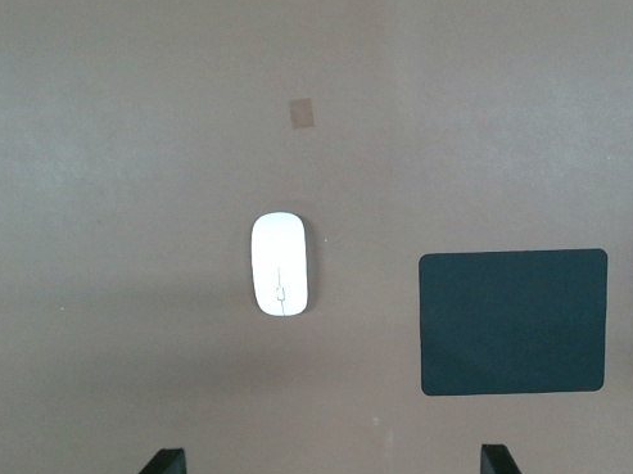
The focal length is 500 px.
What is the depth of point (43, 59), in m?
0.52
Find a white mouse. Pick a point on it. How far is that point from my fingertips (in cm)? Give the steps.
Where the fingertips would meet: at (336, 455), depth ≈ 16.4 cm
White mouse: at (279, 235), depth ≈ 53.4 cm
Ahead = object depth − fingertip depth = 53.4 − 16.4 = 37.0 cm
Right of the fingertips ≈ -8.4 cm
Down from the fingertips ≈ -9.6 cm
Total distance = √(ahead² + right² + down²) = √(37.0² + (-8.4)² + (-9.6)²) = 39.1 cm
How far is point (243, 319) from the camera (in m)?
0.56
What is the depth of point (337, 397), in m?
0.57
